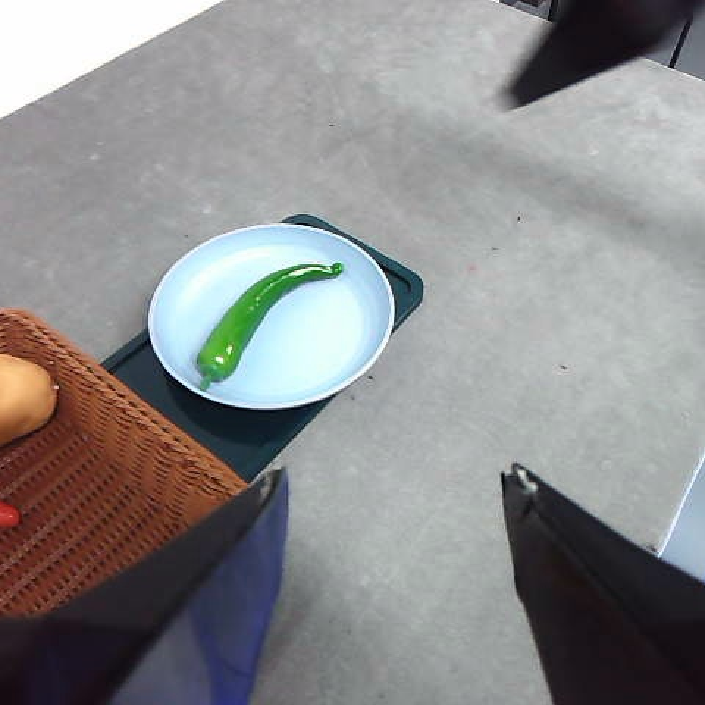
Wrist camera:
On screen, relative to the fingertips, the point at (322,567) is lower.
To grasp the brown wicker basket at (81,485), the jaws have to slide left.
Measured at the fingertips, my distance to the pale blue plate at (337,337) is 44.2 centimeters.
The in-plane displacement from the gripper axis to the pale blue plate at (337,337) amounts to 5.3 centimeters left and 11.5 centimeters down.
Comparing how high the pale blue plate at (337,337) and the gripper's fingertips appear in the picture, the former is higher.
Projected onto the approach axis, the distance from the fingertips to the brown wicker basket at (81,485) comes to 29.2 centimeters.
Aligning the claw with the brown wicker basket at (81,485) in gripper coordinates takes 22.1 centimeters left and 17.9 centimeters down.
